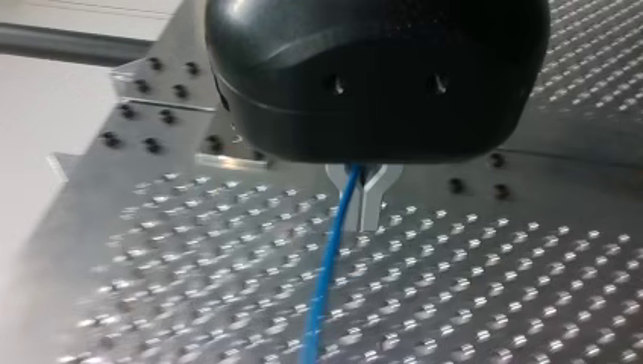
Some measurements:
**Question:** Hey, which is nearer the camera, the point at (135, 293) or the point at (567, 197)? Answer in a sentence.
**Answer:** For the point at (135, 293) versus the point at (567, 197), closer to the camera is the point at (135, 293).

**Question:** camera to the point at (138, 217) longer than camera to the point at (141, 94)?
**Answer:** no

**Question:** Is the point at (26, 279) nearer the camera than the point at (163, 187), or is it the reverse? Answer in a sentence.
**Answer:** In the depth comparison of the point at (26, 279) and the point at (163, 187), the closer one is the point at (26, 279).

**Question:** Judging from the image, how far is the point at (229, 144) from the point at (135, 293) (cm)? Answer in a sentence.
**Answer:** Going straight from the point at (229, 144) to the point at (135, 293) covers 11.8 cm.

